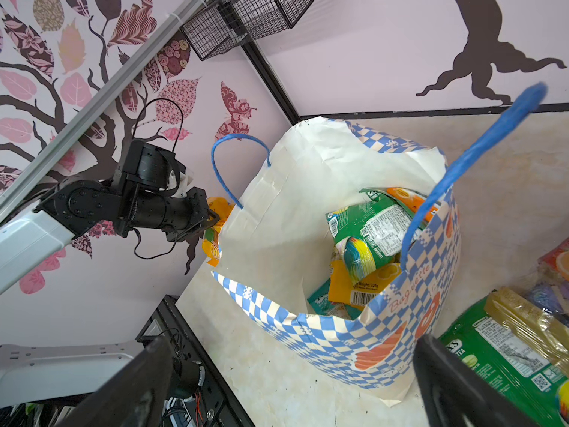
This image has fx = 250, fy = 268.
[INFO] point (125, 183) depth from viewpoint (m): 0.38
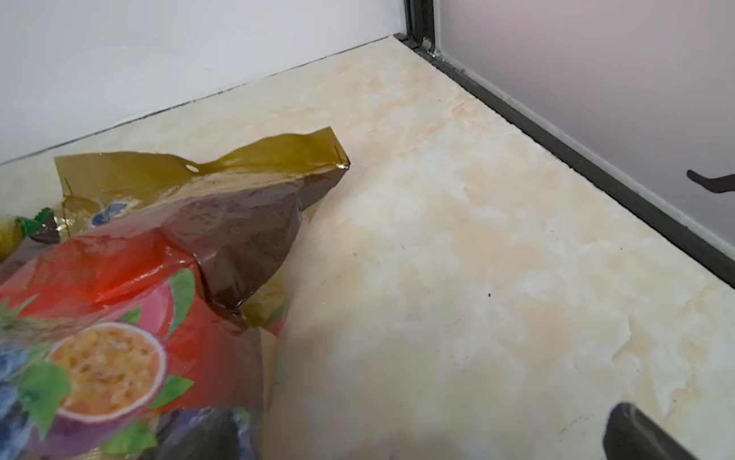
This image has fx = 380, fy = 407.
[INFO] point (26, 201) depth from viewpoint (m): 0.37
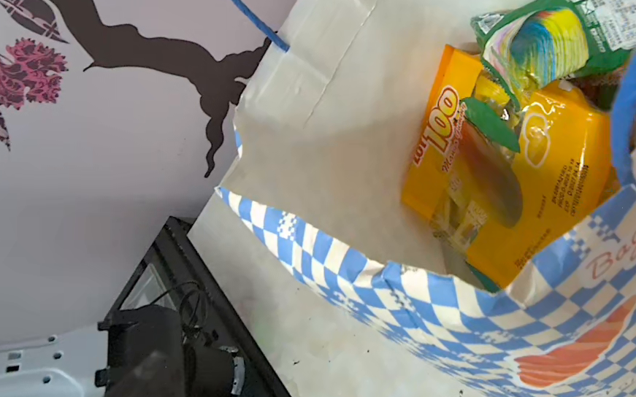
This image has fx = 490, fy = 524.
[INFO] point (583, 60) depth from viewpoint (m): 0.27
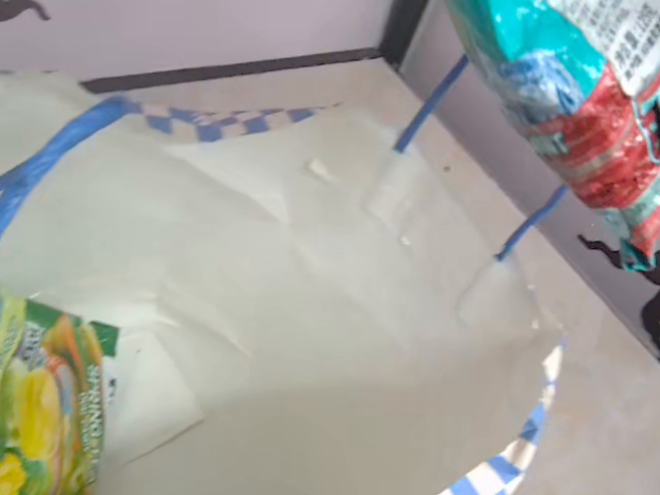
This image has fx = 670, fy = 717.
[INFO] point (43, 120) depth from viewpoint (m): 0.32
